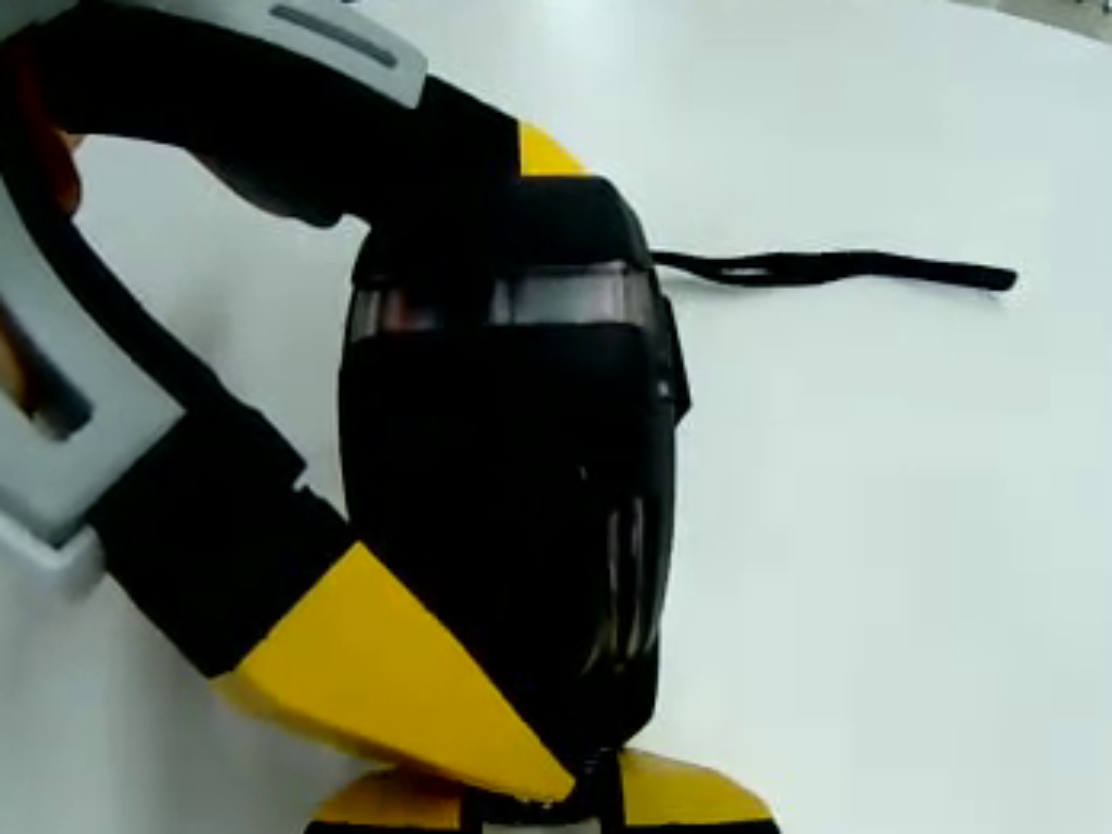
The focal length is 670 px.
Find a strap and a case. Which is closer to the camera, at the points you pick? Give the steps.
Strap: at (829, 270), depth ≈ 19.5 cm
Case: at (509, 448), depth ≈ 8.0 cm
Compare the depths: 8.0 < 19.5
Closer to the camera: case
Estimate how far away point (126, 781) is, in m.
0.12
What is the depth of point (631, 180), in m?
0.23
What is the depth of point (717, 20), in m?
0.33
